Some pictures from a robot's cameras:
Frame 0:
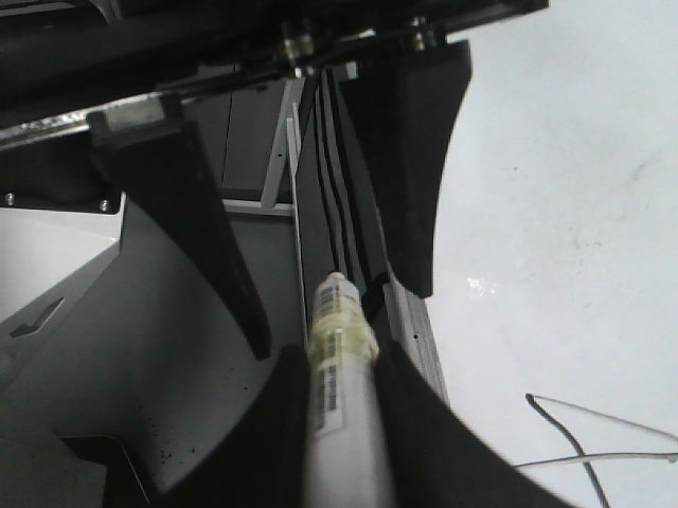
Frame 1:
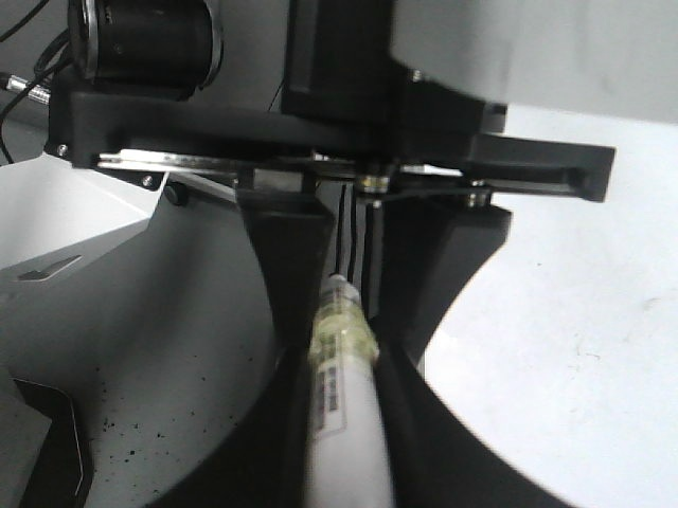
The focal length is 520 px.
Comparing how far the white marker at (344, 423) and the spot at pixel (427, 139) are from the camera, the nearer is the white marker at (344, 423).
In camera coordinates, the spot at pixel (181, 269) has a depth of 130.4cm.
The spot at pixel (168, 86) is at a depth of 38.9cm.
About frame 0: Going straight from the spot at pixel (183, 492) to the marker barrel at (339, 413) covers 2.8cm.
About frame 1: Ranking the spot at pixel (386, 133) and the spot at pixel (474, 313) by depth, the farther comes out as the spot at pixel (474, 313).
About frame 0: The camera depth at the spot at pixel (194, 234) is 13.6cm.
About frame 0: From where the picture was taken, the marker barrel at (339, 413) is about 8.5cm away.
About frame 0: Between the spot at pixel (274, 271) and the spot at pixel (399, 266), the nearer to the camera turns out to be the spot at pixel (399, 266).
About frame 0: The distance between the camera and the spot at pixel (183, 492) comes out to 6.4cm.
